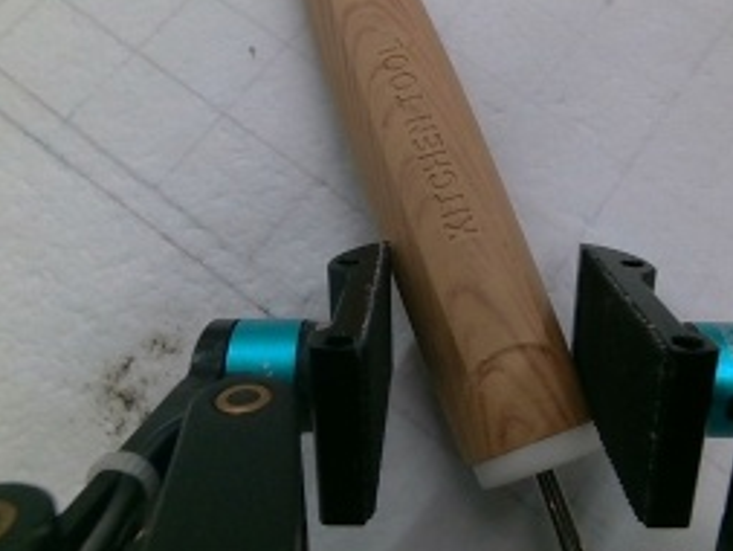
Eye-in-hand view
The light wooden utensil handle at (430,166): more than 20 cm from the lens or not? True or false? False
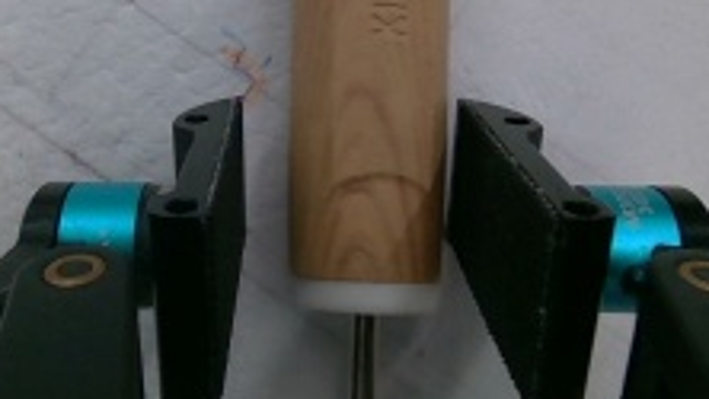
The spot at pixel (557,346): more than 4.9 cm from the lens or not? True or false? True
